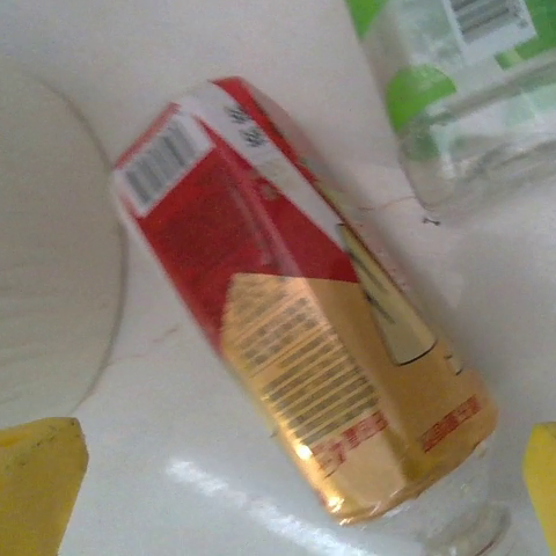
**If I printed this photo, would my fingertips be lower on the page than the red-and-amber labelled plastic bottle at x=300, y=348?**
Yes.

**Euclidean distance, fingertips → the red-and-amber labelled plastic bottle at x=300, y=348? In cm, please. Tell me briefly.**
3.6 cm away.

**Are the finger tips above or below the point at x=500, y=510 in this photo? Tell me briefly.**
In the photo, the finger tips are above the point at x=500, y=510.

